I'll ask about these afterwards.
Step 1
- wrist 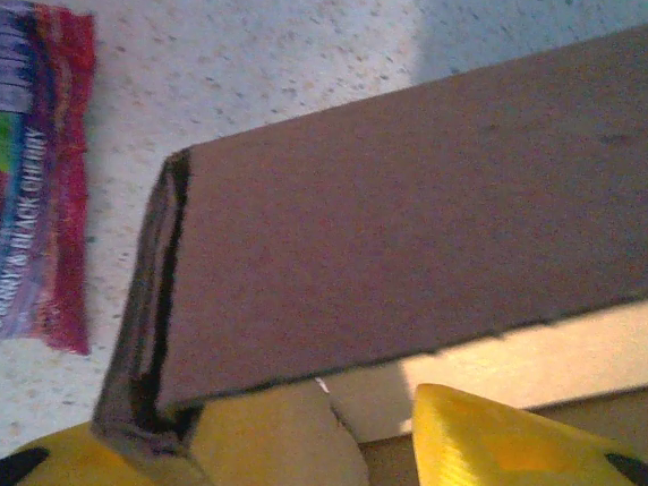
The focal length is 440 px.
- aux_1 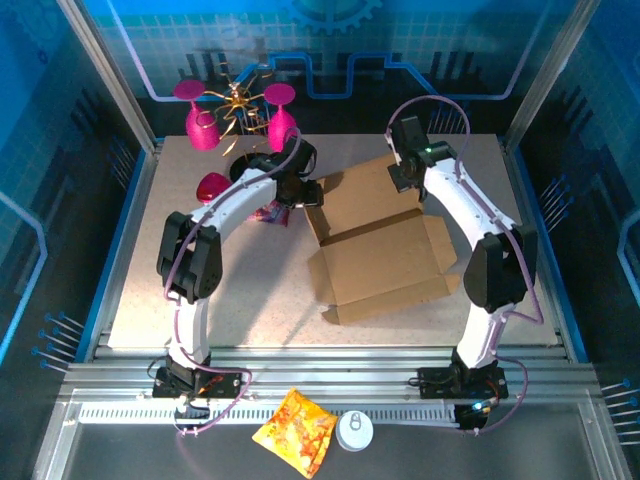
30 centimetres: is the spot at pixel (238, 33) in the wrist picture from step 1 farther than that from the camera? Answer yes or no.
no
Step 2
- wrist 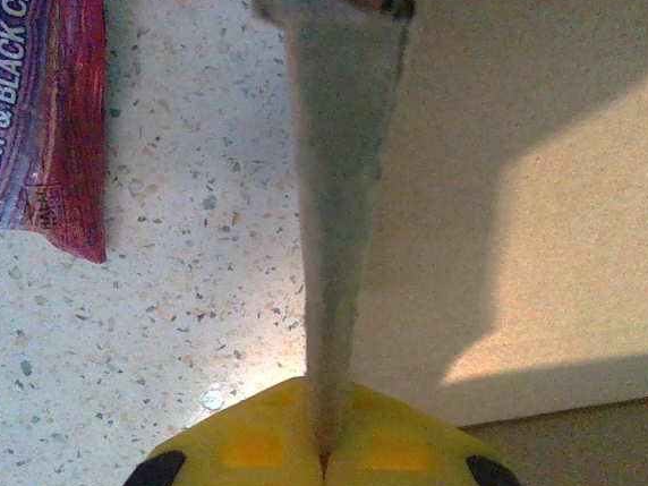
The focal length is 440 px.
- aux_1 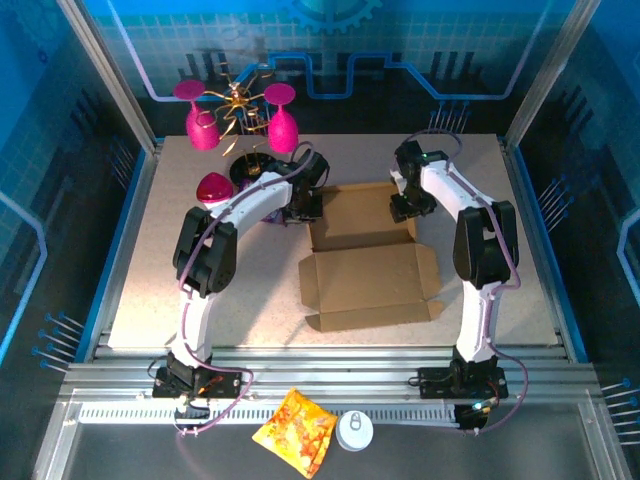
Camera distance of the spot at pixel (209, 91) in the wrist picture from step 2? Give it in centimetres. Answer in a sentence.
The depth at the spot at pixel (209, 91) in the wrist picture from step 2 is 13.5 centimetres.
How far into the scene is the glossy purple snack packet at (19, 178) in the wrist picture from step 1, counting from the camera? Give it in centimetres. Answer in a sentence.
The image puts the glossy purple snack packet at (19, 178) in the wrist picture from step 1 at a depth of 13.8 centimetres.
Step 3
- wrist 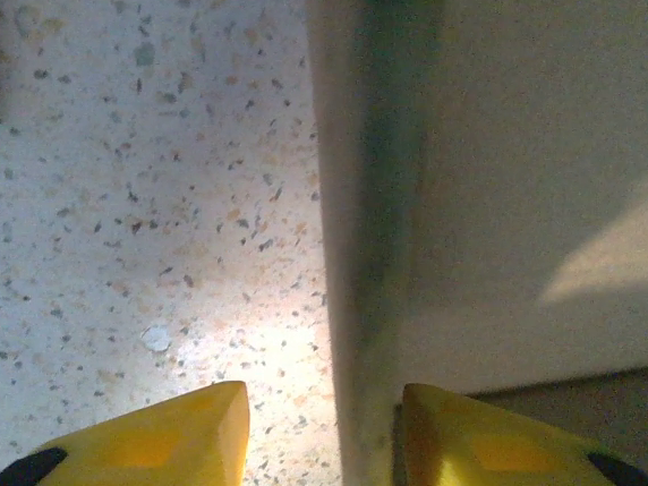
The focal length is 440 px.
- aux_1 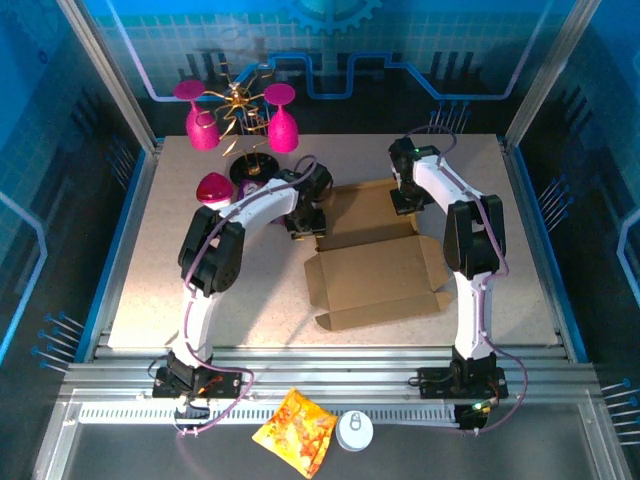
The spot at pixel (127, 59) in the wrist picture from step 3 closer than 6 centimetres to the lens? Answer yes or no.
no
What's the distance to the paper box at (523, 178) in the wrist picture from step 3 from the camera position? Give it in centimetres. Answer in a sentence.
The depth at the paper box at (523, 178) in the wrist picture from step 3 is 11.4 centimetres.
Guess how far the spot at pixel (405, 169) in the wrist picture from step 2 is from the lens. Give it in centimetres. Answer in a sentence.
The spot at pixel (405, 169) in the wrist picture from step 2 sits 14.5 centimetres from the camera.
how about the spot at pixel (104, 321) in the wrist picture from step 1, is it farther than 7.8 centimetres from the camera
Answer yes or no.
yes
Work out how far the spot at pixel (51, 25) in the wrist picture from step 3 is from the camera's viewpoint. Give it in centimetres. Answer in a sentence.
From the lens, the spot at pixel (51, 25) in the wrist picture from step 3 is about 9.0 centimetres away.
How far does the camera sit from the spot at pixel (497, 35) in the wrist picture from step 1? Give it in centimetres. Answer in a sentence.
The distance from the camera to the spot at pixel (497, 35) in the wrist picture from step 1 is 22.0 centimetres.
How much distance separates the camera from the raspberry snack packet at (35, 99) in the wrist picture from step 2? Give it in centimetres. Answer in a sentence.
The raspberry snack packet at (35, 99) in the wrist picture from step 2 sits 10.5 centimetres from the camera.
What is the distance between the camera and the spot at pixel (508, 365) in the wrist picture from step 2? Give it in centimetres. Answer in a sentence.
As far as I can tell, the spot at pixel (508, 365) in the wrist picture from step 2 is 16.3 centimetres from the camera.
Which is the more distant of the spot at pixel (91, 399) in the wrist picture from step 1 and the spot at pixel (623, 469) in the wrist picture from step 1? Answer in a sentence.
Looking at the spot at pixel (91, 399) in the wrist picture from step 1 and the spot at pixel (623, 469) in the wrist picture from step 1, the one further back is the spot at pixel (91, 399) in the wrist picture from step 1.
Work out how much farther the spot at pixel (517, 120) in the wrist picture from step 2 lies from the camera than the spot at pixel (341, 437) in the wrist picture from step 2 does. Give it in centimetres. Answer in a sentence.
Compared with the spot at pixel (341, 437) in the wrist picture from step 2, the spot at pixel (517, 120) in the wrist picture from step 2 is farther from the lens by 7.7 centimetres.
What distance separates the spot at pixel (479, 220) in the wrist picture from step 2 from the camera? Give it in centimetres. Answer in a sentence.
As far as I can tell, the spot at pixel (479, 220) in the wrist picture from step 2 is 15.1 centimetres from the camera.
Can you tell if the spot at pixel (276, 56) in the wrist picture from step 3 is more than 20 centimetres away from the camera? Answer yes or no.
no
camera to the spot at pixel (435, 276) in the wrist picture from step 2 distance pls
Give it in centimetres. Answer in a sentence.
Seen from the camera, the spot at pixel (435, 276) in the wrist picture from step 2 lies at a depth of 15.4 centimetres.
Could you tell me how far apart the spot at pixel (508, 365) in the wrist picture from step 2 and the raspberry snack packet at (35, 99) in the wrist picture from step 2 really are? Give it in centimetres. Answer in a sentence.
The straight-line distance between the spot at pixel (508, 365) in the wrist picture from step 2 and the raspberry snack packet at (35, 99) in the wrist picture from step 2 is 17.0 centimetres.
